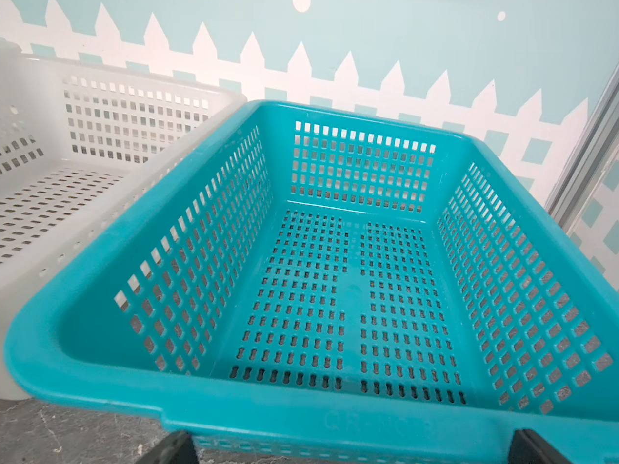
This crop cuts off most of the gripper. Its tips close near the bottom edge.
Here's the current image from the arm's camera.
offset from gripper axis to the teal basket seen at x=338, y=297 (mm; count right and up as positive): [-15, -65]
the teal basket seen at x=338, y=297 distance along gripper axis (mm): 194
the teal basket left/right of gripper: left
